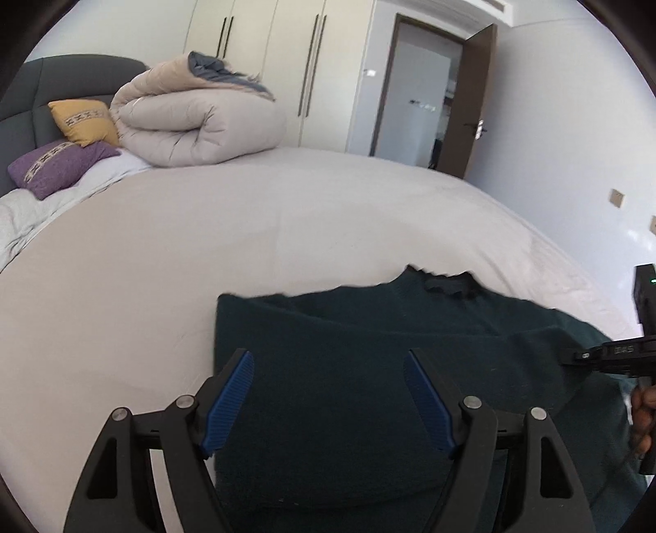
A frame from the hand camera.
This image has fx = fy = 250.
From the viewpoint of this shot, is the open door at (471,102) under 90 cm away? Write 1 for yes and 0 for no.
0

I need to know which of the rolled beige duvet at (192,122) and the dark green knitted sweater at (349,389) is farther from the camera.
The rolled beige duvet is farther.

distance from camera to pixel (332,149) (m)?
The depth is 2.106 m.

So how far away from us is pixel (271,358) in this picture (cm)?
17.3 cm from the camera.

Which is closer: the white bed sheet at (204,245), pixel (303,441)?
The closer one is pixel (303,441).

